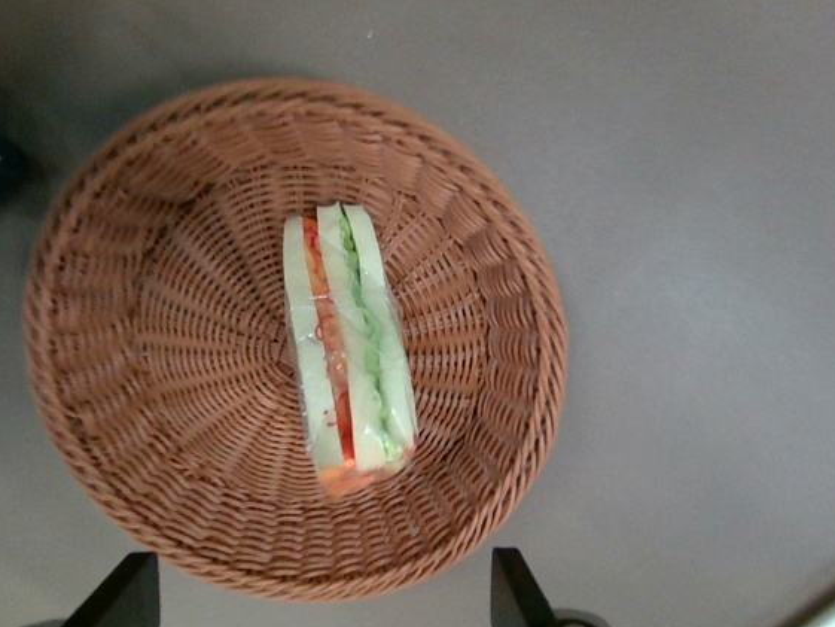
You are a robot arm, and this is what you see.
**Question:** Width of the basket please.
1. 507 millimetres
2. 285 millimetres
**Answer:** 2

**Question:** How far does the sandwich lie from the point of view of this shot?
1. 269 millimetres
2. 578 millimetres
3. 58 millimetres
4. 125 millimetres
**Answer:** 1

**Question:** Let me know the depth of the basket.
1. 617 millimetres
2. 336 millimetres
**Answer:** 2

